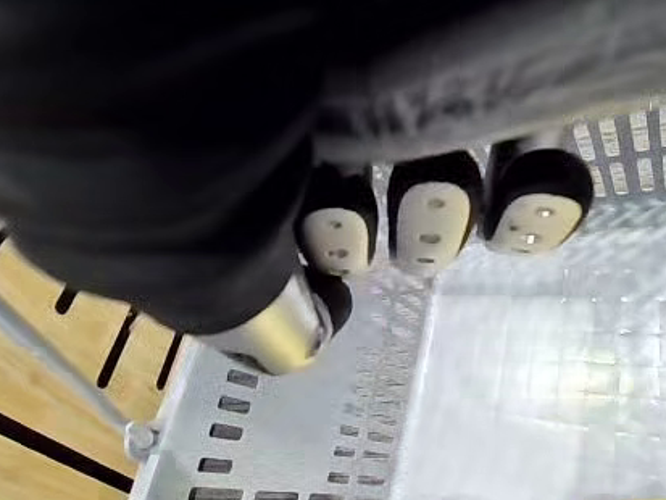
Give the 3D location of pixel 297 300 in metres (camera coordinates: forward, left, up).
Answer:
(0.092, 0.007, -0.010)

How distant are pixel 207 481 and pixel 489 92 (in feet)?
0.733

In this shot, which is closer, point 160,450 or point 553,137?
point 553,137

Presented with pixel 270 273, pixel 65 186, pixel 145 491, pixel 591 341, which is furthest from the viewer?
pixel 591 341

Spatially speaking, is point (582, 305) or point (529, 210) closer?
point (529, 210)

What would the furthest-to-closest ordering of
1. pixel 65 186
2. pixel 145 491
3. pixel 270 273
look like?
pixel 145 491 > pixel 270 273 > pixel 65 186

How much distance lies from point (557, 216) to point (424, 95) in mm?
39

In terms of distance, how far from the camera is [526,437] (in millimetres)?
287

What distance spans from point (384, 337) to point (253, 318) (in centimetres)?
24.6

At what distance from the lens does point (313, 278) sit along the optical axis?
4.12 inches

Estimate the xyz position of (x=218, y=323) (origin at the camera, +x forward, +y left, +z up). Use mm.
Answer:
(84, 20, -13)

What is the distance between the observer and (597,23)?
0.181ft

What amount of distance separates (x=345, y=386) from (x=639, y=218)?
233mm

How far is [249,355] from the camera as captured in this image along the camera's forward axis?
10.0 cm

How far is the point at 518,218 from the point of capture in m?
0.092

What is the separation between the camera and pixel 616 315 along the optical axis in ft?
0.920

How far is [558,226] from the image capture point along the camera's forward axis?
0.302 feet

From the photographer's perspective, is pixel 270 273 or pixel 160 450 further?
pixel 160 450

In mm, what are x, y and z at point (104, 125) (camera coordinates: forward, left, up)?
(50, 22, 12)

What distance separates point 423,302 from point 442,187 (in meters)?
0.264

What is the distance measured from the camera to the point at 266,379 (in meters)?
0.253

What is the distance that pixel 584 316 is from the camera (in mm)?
289

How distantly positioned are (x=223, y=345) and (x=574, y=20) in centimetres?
7.6
